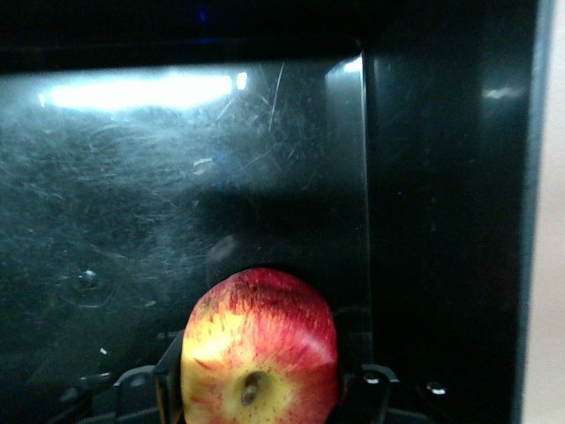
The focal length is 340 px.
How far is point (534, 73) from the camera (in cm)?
7.9
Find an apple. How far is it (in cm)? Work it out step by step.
Pixel: (259, 353)
Edge pixels: (183, 345), (336, 345)
Size in pixels = 336 - 183 = 153 px
Physical size: about 5.8 cm
Distance from the camera = focal length * physical size / size in pixels = 340 * 5.8 / 153 = 12.9 cm
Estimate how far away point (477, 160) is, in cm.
10.0
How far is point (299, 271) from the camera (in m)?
0.188
